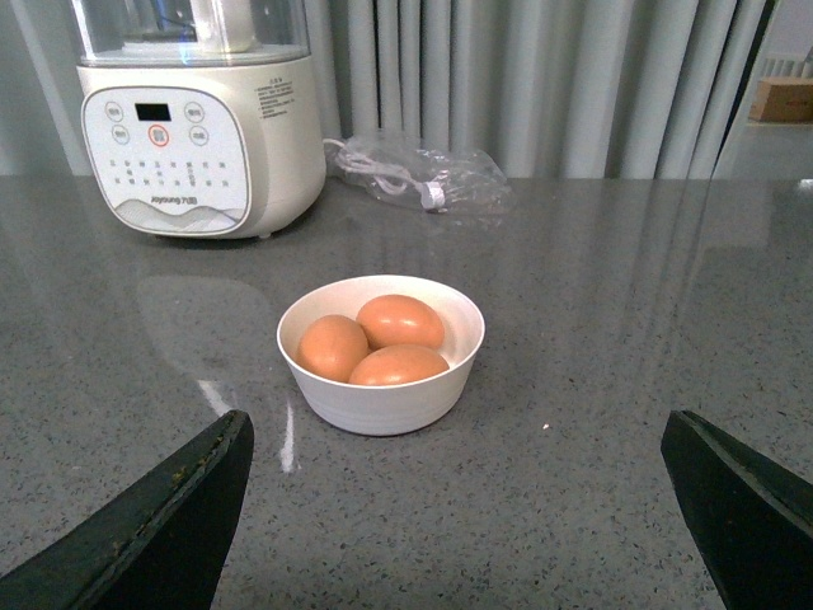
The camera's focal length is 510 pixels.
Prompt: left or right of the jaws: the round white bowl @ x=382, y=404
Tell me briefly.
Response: Left, no doubt.

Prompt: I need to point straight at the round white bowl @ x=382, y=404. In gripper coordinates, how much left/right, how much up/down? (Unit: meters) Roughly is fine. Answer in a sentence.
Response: The gripper should go 0.02 m left and 0.10 m down.

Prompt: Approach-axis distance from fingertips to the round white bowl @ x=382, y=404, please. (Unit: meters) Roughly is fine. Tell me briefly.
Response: Something like 0.12 m.

